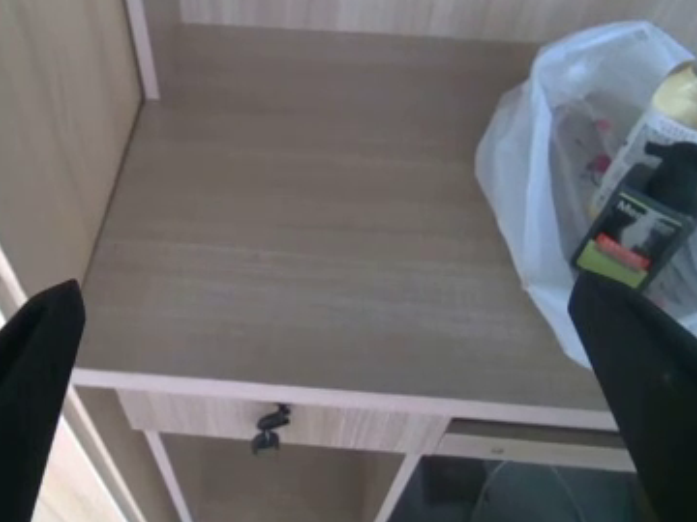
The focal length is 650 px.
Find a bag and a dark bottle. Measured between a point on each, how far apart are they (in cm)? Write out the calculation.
Bag: at (539, 200), depth: about 48.1 cm
Dark bottle: at (655, 213), depth: about 45.8 cm
Offset across the image: about 7.4 cm
Depth offset = 48.1 - 45.8 = 2.3 cm
Total distance = sqrt(offset across the image^2 + depth offset^2) = sqrt(7.4^2 + 2.3^2) = 7.7 cm
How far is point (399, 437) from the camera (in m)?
0.568
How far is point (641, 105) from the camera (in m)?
0.575
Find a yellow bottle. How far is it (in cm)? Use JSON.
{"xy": [694, 113], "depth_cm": 45.7}
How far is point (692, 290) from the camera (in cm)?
50.8
